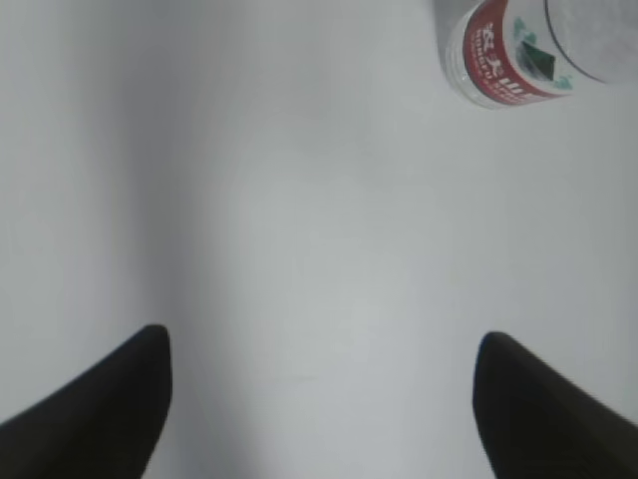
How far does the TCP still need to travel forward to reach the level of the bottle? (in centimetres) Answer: approx. 14.6 centimeters
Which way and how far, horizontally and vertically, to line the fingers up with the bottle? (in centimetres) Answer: 9.0 centimeters to the right / 6.4 centimeters up
